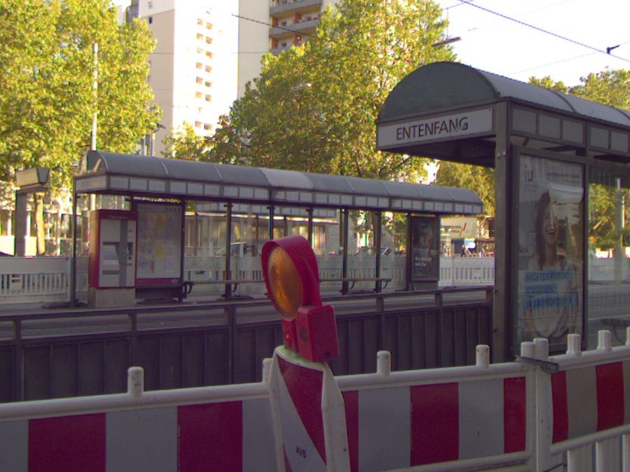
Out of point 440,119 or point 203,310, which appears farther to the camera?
point 203,310

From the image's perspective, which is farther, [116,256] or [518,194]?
[116,256]

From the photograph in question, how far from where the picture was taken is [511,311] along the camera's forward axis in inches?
258

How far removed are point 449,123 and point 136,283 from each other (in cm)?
992

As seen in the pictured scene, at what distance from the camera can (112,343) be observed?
9661 mm

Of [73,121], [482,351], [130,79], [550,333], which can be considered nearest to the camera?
[482,351]

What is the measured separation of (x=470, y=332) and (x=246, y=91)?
2003 inches

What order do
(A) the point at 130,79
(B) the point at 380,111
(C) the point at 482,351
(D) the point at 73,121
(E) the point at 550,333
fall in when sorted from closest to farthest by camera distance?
(C) the point at 482,351 → (E) the point at 550,333 → (B) the point at 380,111 → (D) the point at 73,121 → (A) the point at 130,79

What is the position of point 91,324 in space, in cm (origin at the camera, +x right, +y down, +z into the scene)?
(-385, 147, 1170)

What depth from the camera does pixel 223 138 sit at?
52449 mm

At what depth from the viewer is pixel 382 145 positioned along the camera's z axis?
308 inches

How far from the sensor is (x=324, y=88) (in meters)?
44.7

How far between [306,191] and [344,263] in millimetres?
4140

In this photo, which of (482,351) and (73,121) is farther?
(73,121)

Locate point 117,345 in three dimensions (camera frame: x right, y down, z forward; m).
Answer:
(-2.76, 1.48, 9.56)

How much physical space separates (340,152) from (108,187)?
30.5m

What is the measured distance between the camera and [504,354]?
261 inches

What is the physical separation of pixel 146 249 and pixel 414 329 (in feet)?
34.5

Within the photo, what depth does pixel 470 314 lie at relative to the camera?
248 inches

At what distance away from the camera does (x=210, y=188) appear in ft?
47.8

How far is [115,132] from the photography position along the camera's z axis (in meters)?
42.3

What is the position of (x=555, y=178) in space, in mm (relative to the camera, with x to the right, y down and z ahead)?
(2345, -551, 7147)

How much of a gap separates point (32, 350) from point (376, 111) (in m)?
5.25
